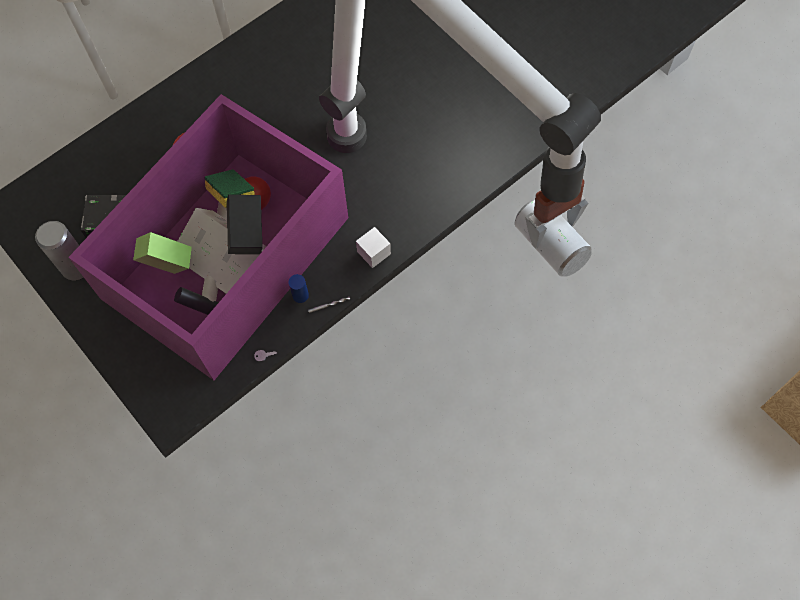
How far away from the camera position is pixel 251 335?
164.8 centimetres

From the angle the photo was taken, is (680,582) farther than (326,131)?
Yes

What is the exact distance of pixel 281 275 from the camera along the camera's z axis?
161.2 cm

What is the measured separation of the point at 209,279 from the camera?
63.83 inches

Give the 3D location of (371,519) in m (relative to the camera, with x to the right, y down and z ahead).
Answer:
(-0.071, 0.550, 2.393)

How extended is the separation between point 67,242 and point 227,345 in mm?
318

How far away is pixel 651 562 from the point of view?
7.686 ft

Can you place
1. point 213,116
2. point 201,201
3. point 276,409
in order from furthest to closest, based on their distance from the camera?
point 276,409 → point 201,201 → point 213,116

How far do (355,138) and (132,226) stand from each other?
0.434 meters

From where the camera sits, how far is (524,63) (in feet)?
4.141

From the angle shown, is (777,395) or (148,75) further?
(148,75)

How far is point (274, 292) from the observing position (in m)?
1.628

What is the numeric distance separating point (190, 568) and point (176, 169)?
1151 mm

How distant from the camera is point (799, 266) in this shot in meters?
2.647

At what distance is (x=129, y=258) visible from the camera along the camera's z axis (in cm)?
165.8

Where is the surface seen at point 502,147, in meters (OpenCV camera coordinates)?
(0.192, -0.286, 1.788)

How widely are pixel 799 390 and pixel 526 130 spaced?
101.5 centimetres

